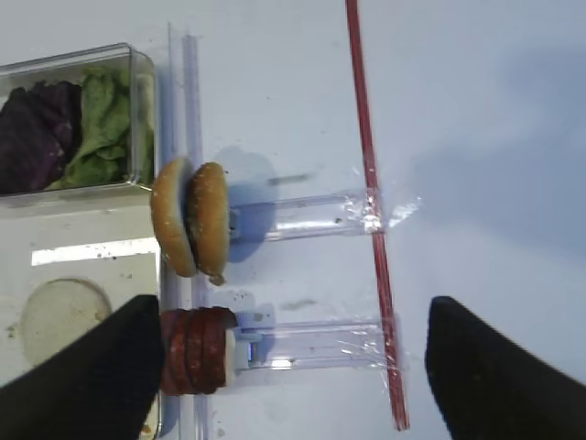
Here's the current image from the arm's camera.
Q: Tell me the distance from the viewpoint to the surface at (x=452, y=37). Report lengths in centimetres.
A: Close to 40.2 centimeters.
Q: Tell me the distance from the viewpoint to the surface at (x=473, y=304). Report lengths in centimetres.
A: Close to 35.9 centimeters.
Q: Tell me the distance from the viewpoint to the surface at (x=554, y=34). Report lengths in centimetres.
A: Close to 38.4 centimeters.
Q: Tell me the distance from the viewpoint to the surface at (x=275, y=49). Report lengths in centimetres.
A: Close to 43.7 centimeters.
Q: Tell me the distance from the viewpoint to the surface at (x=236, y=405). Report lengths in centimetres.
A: Close to 38.3 centimeters.
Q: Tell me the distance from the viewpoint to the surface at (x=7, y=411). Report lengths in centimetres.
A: Close to 6.8 centimeters.
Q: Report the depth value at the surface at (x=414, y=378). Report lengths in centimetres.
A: 35.8 centimeters from the camera.
